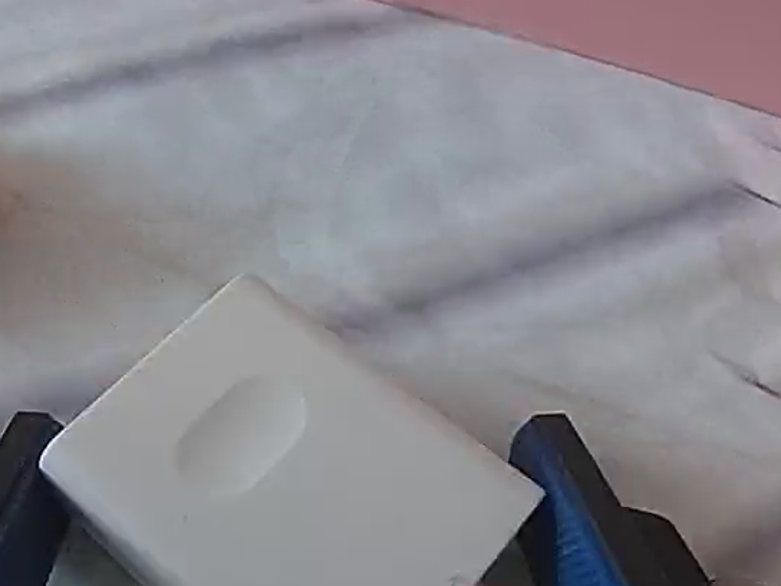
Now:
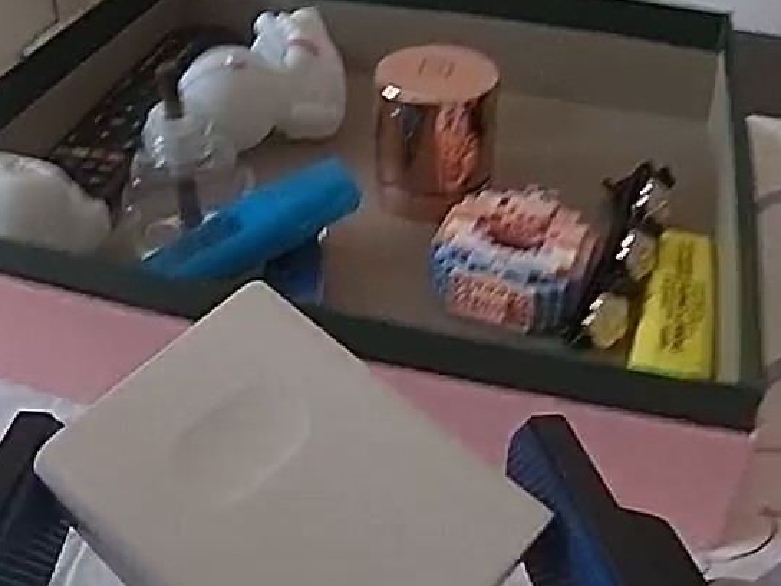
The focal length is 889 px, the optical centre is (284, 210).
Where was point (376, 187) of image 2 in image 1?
out of view
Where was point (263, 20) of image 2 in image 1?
out of view
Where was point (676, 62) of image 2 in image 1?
out of view
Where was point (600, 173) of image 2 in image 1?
out of view
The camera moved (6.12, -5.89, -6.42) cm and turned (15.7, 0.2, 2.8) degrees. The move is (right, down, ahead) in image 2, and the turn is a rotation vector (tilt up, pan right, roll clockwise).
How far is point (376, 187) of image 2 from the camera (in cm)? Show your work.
Same point in image 1: out of view, so can't triangulate
Depth ≈ 35.3 cm
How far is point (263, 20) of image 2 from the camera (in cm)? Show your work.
Same point in image 1: out of view, so can't triangulate
Depth ≈ 37.3 cm
